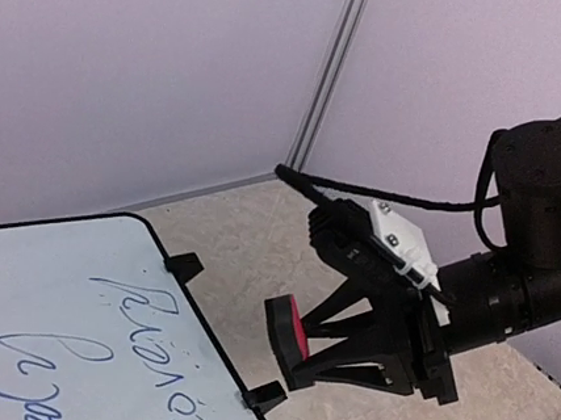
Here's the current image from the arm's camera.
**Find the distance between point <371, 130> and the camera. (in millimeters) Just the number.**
902

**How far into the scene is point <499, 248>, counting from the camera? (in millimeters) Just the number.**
263

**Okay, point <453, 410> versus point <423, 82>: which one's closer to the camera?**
point <453, 410>

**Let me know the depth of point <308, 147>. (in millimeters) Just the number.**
998

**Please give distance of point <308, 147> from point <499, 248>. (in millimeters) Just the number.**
755

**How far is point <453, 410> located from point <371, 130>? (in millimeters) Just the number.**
550

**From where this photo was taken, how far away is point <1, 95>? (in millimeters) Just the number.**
455

